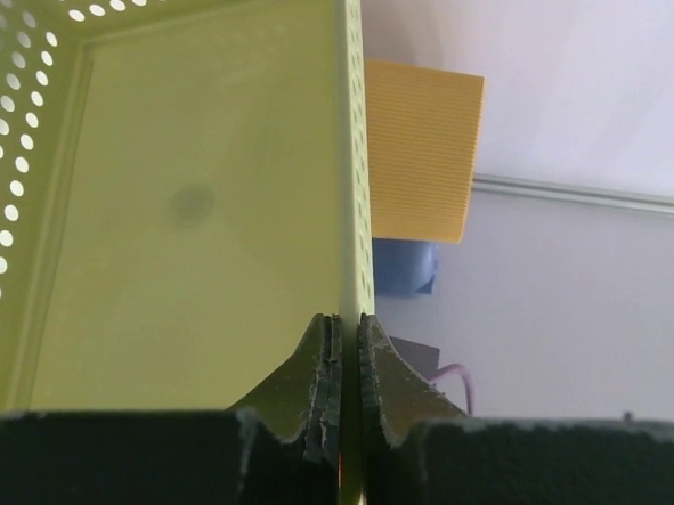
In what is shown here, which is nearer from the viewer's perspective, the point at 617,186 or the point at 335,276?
the point at 335,276

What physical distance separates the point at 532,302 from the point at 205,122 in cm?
84.1

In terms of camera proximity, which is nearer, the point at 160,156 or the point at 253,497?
the point at 253,497

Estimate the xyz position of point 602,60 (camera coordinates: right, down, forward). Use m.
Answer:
(0.367, -0.264, 0.666)

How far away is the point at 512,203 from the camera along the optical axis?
3.378 feet

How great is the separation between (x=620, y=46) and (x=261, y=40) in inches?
22.45

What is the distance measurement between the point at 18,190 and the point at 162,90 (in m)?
0.092

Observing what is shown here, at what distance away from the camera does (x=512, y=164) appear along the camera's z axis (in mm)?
963

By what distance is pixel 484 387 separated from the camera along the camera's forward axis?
91.7 cm

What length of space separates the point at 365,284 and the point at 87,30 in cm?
26.1

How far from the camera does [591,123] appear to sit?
2.605 feet

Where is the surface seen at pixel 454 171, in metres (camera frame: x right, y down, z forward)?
(0.133, -0.089, 0.552)

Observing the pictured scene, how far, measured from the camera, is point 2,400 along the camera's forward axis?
240mm

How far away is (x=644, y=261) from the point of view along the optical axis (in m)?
0.943

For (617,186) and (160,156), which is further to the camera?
(617,186)

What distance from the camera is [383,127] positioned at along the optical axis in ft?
1.834

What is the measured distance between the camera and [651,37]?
2.001 ft
